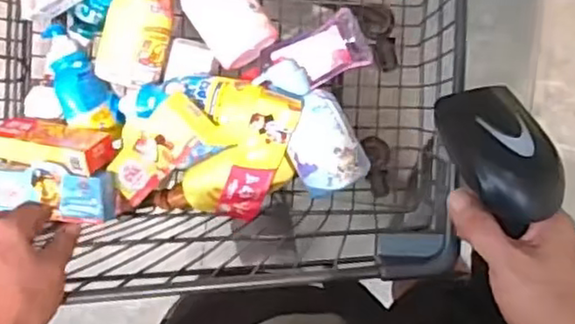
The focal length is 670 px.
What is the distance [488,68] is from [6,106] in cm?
78.7

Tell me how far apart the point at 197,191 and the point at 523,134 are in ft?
1.517

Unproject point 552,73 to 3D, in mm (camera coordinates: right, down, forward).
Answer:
(502, -168, 1238)

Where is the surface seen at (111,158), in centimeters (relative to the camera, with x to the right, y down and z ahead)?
(-21.4, -0.6, 82.4)

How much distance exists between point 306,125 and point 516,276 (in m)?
0.367

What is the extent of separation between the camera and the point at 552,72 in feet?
4.062

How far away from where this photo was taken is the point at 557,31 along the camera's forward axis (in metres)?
1.217

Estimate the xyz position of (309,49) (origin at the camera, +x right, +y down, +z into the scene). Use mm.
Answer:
(28, -139, 809)

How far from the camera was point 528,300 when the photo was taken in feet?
1.396

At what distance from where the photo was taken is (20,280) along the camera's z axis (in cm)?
48.3

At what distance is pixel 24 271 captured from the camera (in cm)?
49.0

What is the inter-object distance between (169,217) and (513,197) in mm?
502

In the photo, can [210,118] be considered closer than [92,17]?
Yes

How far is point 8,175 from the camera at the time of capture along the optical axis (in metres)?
0.825

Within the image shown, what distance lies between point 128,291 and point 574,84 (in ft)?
3.268

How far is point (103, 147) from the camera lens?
818mm

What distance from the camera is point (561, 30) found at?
121.6 centimetres

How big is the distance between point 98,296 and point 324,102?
0.339m

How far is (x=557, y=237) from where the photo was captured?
44.7 centimetres
